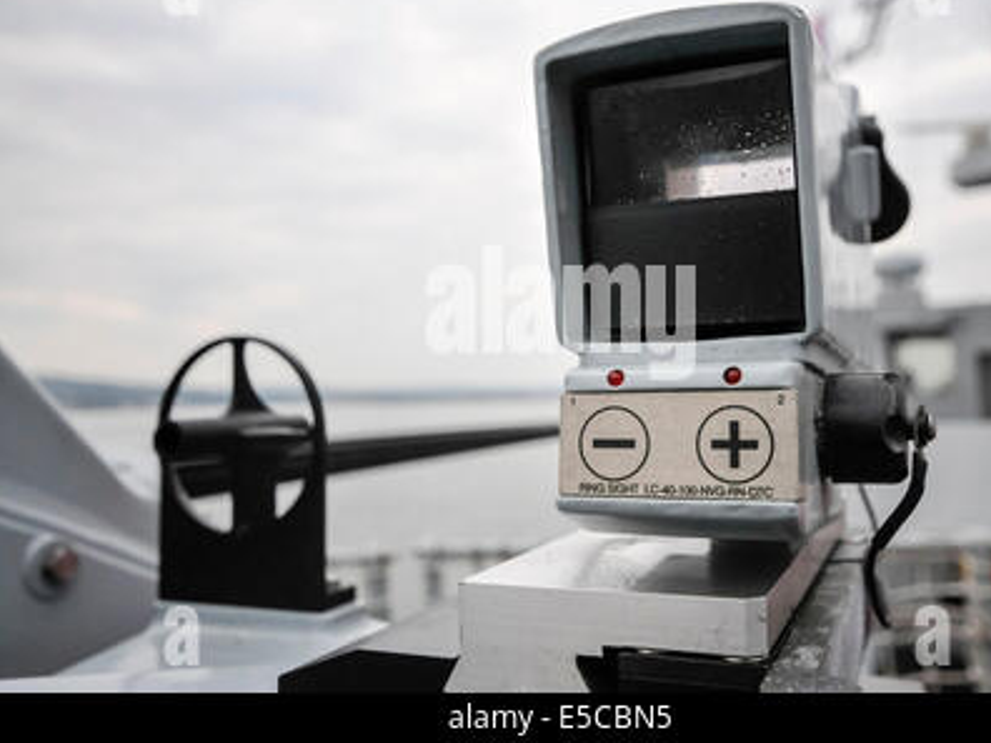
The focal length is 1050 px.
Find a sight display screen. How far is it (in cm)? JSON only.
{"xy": [699, 193], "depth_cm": 27.5}
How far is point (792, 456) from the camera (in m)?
0.245
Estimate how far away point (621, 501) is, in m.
0.260
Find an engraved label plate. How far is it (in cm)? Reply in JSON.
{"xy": [681, 446], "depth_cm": 25.6}
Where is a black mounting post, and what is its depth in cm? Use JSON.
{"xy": [251, 489], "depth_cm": 35.0}
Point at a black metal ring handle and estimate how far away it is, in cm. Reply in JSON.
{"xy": [243, 414], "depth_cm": 36.5}
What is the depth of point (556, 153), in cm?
28.3
